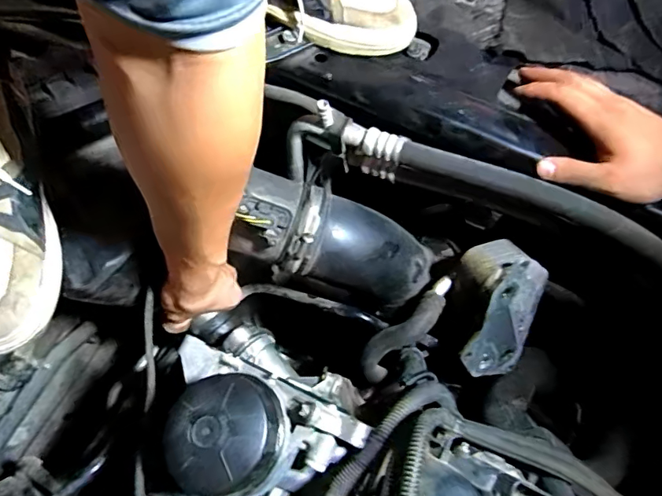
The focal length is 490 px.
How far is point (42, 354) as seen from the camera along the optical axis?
63.2 cm

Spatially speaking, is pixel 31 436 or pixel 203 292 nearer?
pixel 203 292

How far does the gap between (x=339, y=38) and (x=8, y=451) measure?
26.08 inches

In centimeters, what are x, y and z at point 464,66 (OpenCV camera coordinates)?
(14.4, -19.6, 52.4)

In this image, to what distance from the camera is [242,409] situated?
35.8cm

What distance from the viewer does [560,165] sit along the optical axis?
0.432 meters

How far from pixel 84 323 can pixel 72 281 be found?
28.8cm

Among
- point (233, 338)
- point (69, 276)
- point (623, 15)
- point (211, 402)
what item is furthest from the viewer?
point (623, 15)

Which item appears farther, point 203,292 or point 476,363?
point 476,363

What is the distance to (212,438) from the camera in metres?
0.353

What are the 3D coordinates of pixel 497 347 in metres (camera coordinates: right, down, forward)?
(0.178, 0.106, 0.511)

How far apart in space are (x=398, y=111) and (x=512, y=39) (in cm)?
16.7

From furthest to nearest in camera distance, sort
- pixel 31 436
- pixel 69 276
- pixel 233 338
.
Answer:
pixel 31 436 → pixel 233 338 → pixel 69 276

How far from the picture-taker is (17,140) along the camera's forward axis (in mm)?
396

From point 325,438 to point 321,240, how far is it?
175 millimetres

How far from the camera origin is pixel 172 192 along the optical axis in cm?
29.7

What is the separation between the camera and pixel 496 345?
1.661ft

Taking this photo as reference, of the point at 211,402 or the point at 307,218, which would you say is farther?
the point at 307,218

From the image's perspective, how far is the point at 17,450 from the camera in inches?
26.59

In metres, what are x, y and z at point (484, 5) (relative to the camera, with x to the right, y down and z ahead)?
(0.188, -0.296, 0.592)

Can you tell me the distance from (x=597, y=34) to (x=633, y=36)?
3.8cm

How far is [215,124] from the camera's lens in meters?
0.243

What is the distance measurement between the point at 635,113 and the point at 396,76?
230mm
